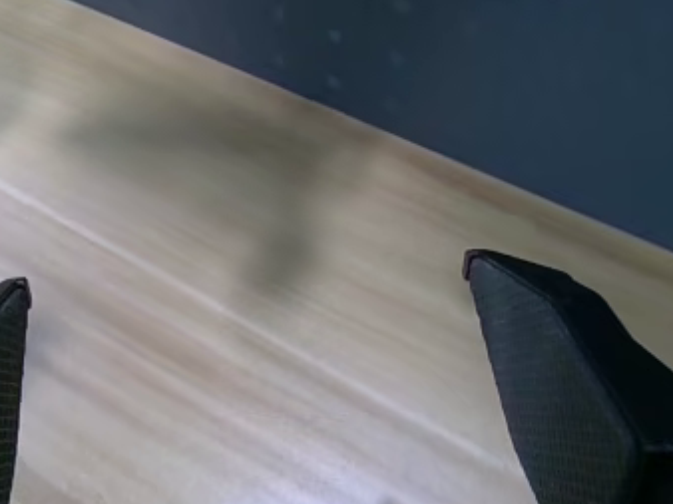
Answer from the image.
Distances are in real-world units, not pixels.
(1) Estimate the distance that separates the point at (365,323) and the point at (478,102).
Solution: 7.8 cm
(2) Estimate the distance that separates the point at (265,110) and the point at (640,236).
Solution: 13.3 cm
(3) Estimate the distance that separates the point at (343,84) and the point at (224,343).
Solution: 10.3 cm
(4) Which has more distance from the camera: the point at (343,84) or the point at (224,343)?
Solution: the point at (343,84)
